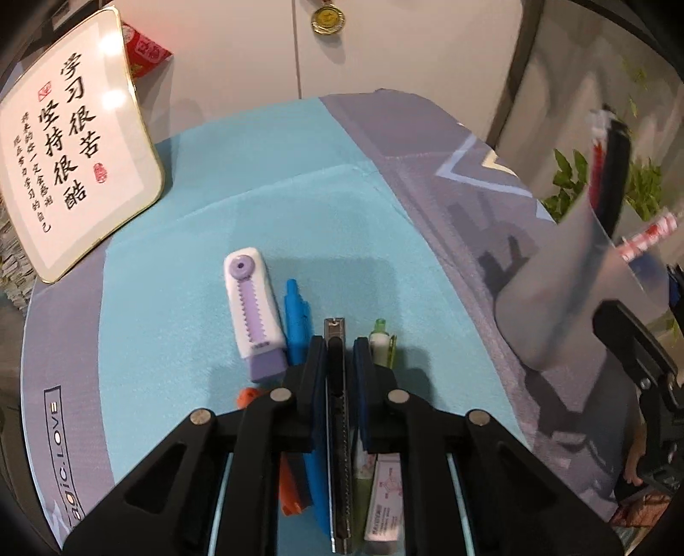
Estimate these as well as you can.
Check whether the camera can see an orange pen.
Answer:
Yes.
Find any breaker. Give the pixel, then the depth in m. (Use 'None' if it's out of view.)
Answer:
None
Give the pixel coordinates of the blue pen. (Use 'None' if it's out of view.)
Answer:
(296, 319)
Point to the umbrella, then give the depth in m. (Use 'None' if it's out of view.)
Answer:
None
